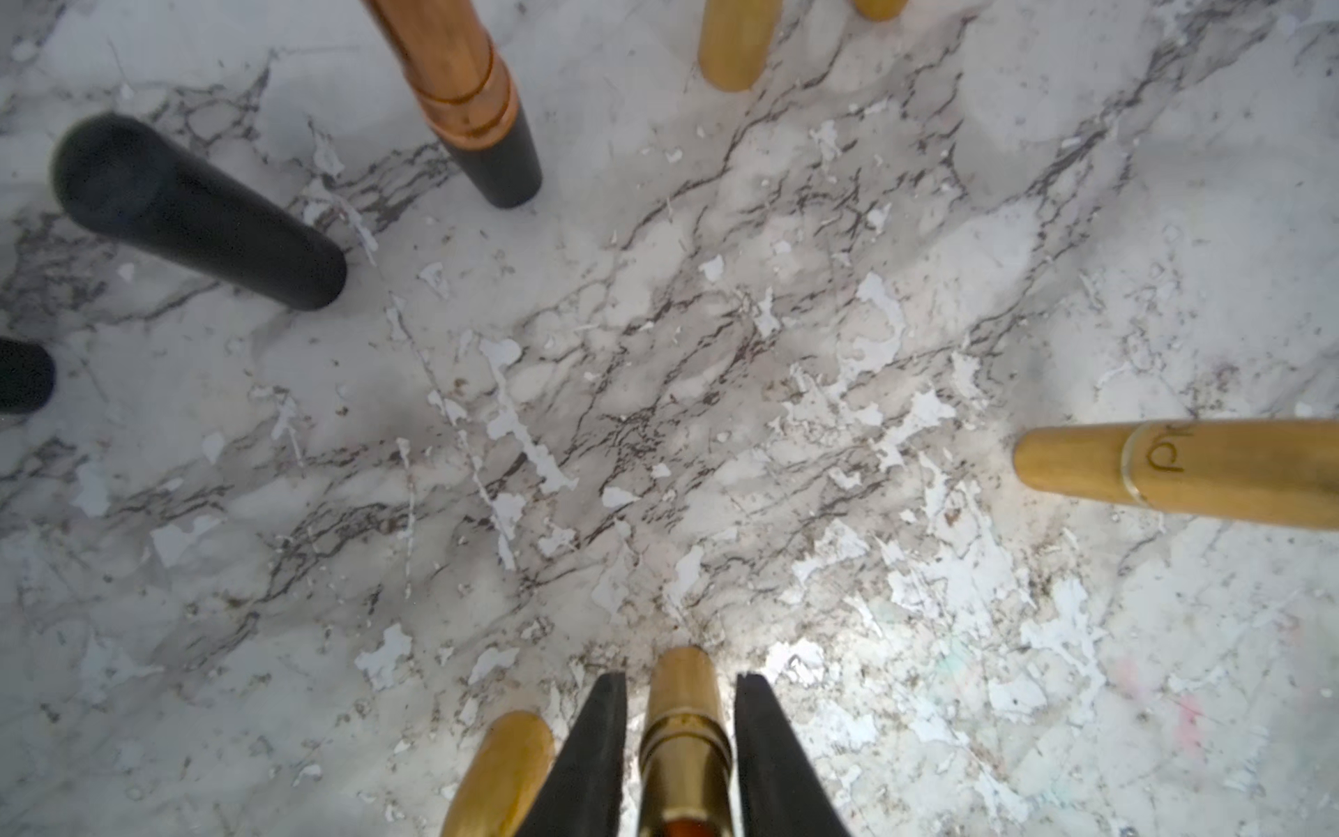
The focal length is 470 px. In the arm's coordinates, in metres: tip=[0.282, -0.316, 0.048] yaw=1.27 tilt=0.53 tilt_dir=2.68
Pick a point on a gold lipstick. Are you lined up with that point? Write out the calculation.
Gold lipstick: pixel (685, 730)
Where the gripper would land: (676, 692)
Error right in the image ≈ 0.001 m
Error up in the image ≈ -0.004 m
Image right, in the arm's axes = (cos(yaw), sin(yaw)) = (cos(1.27), sin(1.27)) = (0.296, 0.955)
Image up, in the arm's axes = (-sin(yaw), cos(yaw)) = (-0.955, 0.296)
Move = error right * image right + error up * image up = 0.001 * (0.296, 0.955) + (-0.004) * (-0.955, 0.296) = (0.004, 0.000) m
Goal = tip + move = (0.282, -0.316) + (0.004, 0.000) = (0.286, -0.316) m
Distance to move = sqrt(0.004^2 + 0.000^2) = 0.004 m
Lined up (within 0.02 m)? 0.004 < 0.02, so yes
